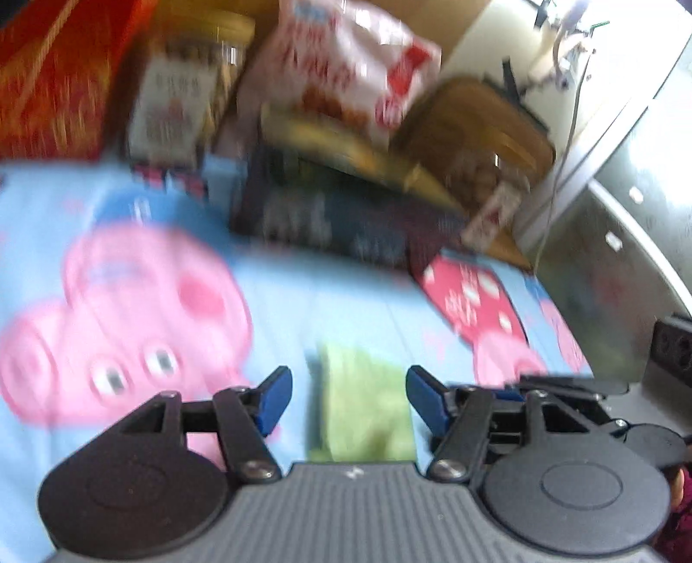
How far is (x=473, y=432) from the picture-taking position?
7.5cm

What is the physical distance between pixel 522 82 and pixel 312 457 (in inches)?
23.53

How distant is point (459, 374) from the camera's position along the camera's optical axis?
0.255 meters

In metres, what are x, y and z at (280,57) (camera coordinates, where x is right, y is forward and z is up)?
(-0.075, 0.255, 0.243)

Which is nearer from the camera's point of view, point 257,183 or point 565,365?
point 257,183

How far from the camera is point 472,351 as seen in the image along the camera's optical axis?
0.942 ft

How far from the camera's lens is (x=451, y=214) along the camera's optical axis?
27.6cm

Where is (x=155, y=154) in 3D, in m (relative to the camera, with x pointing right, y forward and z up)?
(-0.179, 0.230, 0.129)

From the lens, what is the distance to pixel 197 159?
10.17 inches

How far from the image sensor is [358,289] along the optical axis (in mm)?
264

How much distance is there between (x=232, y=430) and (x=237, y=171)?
0.973 feet

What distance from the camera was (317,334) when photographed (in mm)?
210

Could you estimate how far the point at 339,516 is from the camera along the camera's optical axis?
0.155ft

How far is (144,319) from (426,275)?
27.3 centimetres

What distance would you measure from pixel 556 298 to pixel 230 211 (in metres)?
0.664

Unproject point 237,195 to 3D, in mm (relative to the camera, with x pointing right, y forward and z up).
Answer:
(-90, 231, 79)

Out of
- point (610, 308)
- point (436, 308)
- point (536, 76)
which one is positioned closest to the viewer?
point (436, 308)

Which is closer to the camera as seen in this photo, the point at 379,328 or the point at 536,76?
the point at 379,328

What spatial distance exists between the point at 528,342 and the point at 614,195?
44.4 centimetres

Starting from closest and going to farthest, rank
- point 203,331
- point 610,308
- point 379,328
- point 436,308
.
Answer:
point 203,331, point 379,328, point 436,308, point 610,308

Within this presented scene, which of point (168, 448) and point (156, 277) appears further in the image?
point (156, 277)

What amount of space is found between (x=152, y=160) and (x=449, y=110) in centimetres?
40.5

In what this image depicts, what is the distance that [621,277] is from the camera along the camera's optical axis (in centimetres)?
48.6
